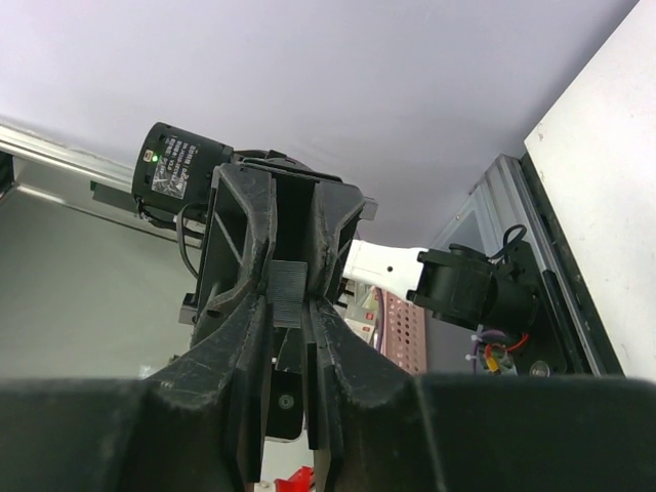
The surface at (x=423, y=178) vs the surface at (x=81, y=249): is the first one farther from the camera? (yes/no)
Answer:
No
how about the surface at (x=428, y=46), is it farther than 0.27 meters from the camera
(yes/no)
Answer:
Yes
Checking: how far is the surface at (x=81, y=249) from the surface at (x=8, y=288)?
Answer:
0.532 meters
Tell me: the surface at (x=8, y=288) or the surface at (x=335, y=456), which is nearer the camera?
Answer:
The surface at (x=335, y=456)
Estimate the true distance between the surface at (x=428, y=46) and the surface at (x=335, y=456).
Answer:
0.656 meters
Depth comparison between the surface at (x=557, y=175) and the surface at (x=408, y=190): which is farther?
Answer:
The surface at (x=408, y=190)
